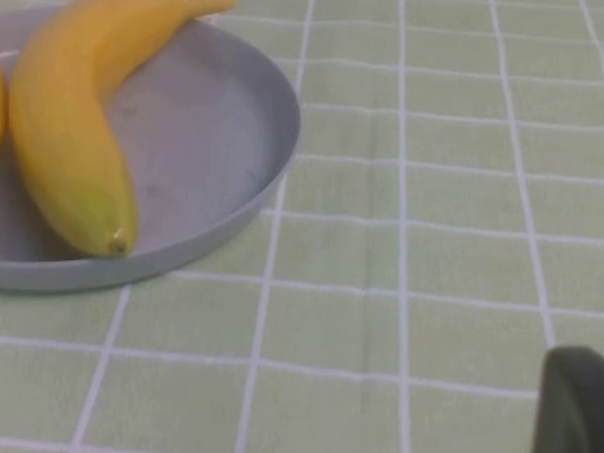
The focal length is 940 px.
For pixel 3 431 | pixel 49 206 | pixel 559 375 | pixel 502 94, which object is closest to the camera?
pixel 559 375

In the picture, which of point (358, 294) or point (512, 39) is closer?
point (358, 294)

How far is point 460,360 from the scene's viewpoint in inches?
12.83

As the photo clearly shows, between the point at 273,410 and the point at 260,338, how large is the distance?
0.104ft

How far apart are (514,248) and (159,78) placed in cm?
18.6

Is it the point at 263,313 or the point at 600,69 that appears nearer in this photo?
the point at 263,313

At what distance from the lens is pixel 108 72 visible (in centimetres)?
40.6

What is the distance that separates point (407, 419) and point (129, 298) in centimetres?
10.7

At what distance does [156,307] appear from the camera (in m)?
0.33

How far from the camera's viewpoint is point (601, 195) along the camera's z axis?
40.6 cm

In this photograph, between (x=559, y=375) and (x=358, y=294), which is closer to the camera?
(x=559, y=375)

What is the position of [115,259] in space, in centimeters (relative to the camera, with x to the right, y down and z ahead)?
(-6.5, 1.1, 32.7)

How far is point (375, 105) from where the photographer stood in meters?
0.45

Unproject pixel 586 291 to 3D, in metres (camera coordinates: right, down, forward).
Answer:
(0.105, 0.024, 0.358)

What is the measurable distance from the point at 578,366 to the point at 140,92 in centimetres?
35.5

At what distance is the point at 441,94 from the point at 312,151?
0.272 ft

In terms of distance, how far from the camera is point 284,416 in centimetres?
30.1

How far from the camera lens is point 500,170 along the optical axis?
415mm

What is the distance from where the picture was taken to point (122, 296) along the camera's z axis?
33.7 centimetres

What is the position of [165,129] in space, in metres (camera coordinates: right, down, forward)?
(-0.060, -0.043, 0.417)

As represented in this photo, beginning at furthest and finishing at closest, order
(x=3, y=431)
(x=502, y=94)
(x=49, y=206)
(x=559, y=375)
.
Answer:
(x=502, y=94) > (x=49, y=206) > (x=3, y=431) > (x=559, y=375)

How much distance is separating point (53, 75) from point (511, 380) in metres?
0.20

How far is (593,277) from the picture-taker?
0.36 m
